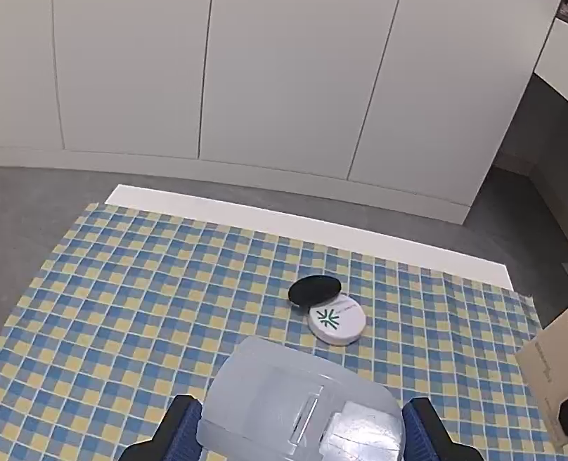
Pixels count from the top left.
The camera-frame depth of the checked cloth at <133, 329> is 0.384 m.
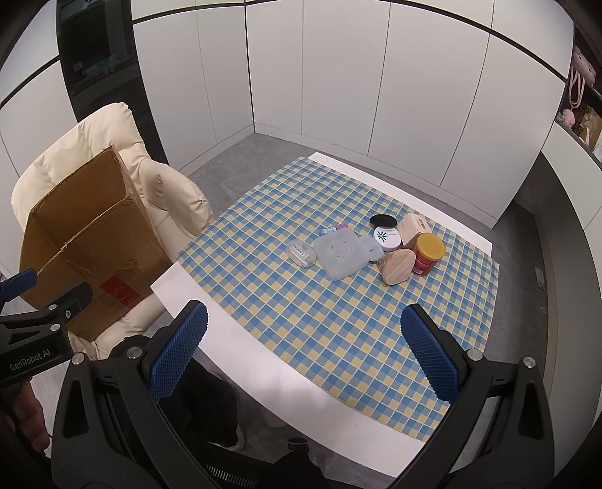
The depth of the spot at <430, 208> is 0.500 m.
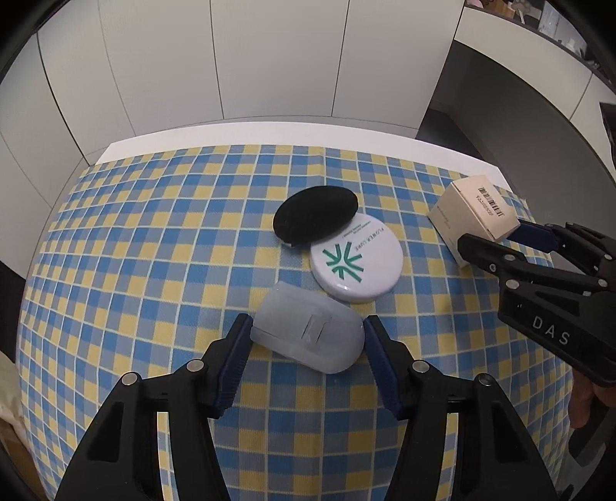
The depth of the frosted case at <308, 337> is 0.108 m.
